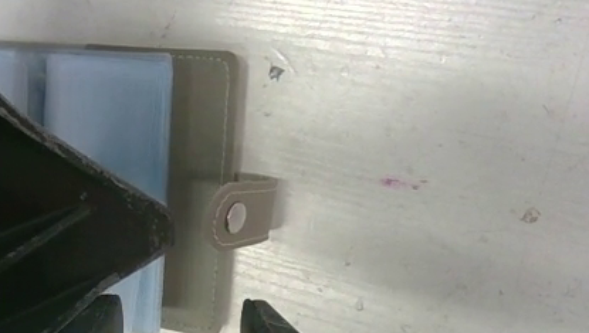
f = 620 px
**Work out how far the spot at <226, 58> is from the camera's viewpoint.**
around 21.8 centimetres

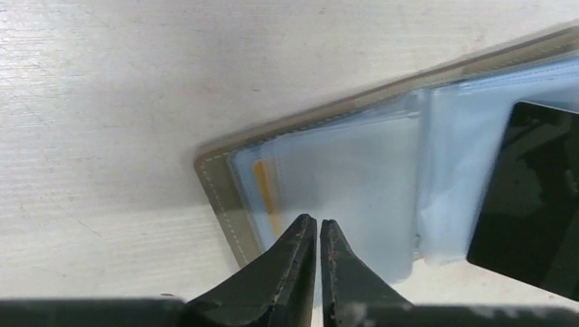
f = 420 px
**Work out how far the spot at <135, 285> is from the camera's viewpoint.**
around 17.2 centimetres

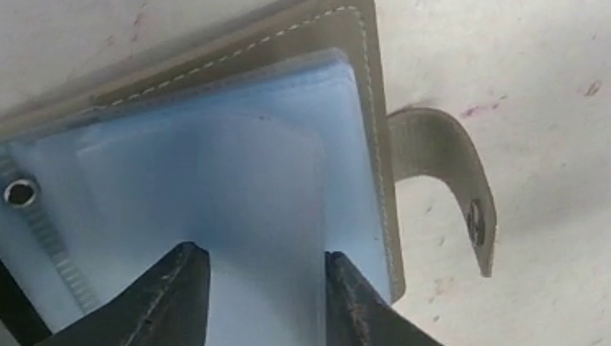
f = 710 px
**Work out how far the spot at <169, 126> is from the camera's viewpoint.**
around 13.2 centimetres

